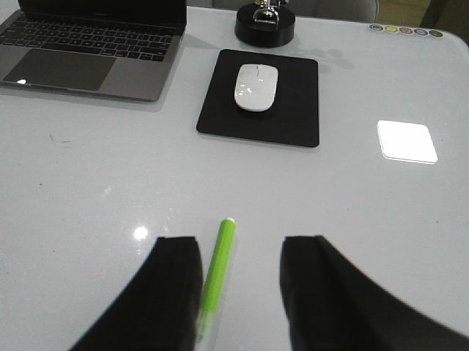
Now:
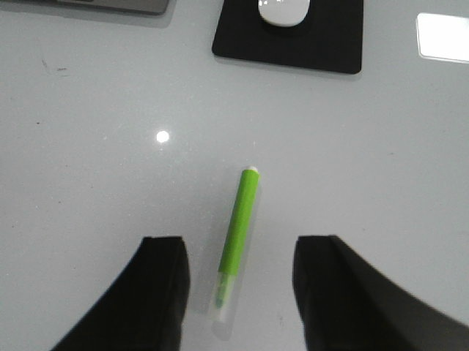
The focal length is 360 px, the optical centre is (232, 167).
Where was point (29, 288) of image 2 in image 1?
[17, 329]
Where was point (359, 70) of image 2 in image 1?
[317, 144]
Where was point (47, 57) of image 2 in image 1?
[54, 132]
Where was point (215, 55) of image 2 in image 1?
[199, 133]
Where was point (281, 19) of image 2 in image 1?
[252, 106]
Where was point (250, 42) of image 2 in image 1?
[228, 123]
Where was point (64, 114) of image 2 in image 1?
[65, 177]
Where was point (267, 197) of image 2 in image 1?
[243, 246]
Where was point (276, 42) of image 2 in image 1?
[249, 123]
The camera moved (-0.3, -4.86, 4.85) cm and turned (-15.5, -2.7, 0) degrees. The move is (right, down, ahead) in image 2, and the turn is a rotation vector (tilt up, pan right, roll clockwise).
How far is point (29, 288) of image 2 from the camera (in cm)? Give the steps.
Match in image 1: (17, 329)
Lens distortion: small
With the camera's turn undone = (17, 329) rotated by (15.5, 2.7, 0) degrees = (55, 220)
Disparity in y = 220 - 288 = -68 px
Pixels from centre = 220 - 167 = 53 px
Depth = (focal length * move down - pixels from centre * move ahead) / disparity = (360 * (-4.86) - 53 * 4.85) / (-68) = (-1749.6 - 257.05) / (-68) = -2006.65 / (-68) = 29.5 cm
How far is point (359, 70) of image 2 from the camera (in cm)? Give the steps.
Match in image 1: (317, 144)
Lens distortion: small
With the camera's turn undone = (317, 144) rotated by (15.5, 2.7, 0) degrees = (341, 41)
Disparity in y = 41 - 70 = -29 px
Pixels from centre = 41 - 167 = -126 px
Depth = (focal length * move down - pixels from centre * move ahead) / disparity = (360 * (-4.86) - (-126) * 4.85) / (-29) = (-1749.6 - (-611.1)) / (-29) = -1138.5 / (-29) = 39.3 cm
